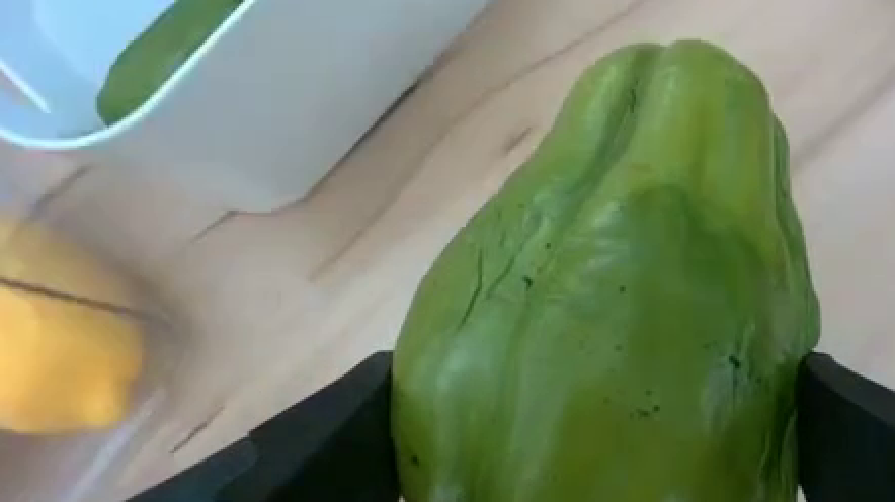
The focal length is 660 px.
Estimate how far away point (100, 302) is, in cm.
17.2
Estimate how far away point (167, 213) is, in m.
0.205
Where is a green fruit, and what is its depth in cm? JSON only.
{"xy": [614, 326], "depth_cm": 9.0}
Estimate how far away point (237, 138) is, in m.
0.152
